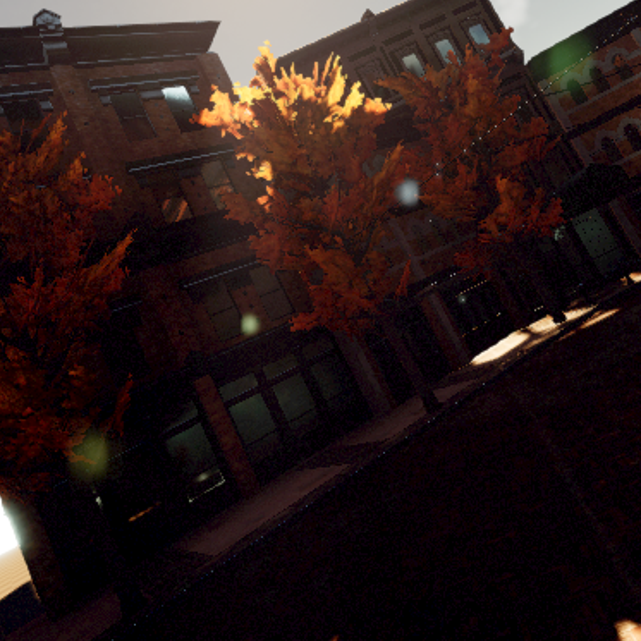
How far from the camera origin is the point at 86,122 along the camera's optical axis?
16.0 m

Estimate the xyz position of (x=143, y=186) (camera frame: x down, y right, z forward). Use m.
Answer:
(-4.18, -5.46, 16.59)

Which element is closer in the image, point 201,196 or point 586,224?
point 201,196

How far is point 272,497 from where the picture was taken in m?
14.1

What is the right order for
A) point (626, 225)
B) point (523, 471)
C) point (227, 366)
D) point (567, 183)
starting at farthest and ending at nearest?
point (626, 225)
point (567, 183)
point (227, 366)
point (523, 471)

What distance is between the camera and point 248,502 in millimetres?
14957

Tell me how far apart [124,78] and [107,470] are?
12.0 meters

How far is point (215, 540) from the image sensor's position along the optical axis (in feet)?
41.5

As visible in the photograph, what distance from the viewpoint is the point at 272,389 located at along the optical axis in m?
16.9

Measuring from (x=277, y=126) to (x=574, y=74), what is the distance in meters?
15.4

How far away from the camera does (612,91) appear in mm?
21786

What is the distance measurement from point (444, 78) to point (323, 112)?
7.76 m

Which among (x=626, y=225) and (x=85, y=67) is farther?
(x=626, y=225)

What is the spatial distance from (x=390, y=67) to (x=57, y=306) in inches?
716

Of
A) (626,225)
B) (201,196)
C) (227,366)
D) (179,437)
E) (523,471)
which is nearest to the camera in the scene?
(523,471)

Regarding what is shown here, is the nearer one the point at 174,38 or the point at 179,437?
the point at 179,437

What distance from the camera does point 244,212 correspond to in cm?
1388

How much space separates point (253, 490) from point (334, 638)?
9.45m

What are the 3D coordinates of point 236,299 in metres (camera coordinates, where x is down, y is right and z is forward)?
(-0.70, -2.63, 17.13)

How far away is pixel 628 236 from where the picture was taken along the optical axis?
22.0 m

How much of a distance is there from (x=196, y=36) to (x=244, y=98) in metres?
7.75

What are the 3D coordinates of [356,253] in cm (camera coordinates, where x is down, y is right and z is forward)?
(-198, 103, 1570)

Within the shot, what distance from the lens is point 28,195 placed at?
10.1 m
